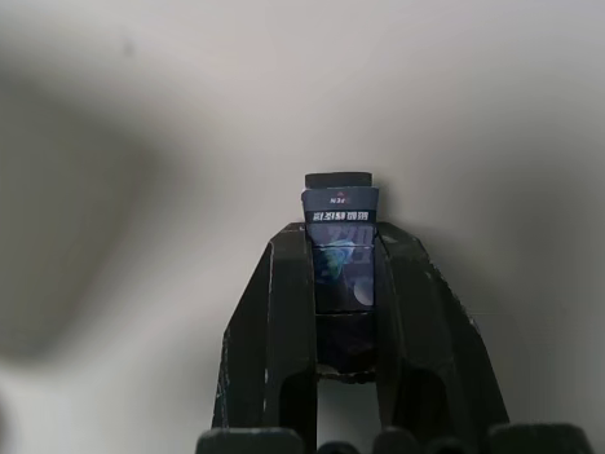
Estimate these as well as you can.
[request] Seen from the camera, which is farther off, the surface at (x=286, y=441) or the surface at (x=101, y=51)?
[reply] The surface at (x=101, y=51)
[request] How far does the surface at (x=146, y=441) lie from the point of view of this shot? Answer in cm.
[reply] 11 cm
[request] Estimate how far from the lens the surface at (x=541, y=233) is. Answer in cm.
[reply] 12 cm
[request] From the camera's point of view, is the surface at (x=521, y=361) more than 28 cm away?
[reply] No
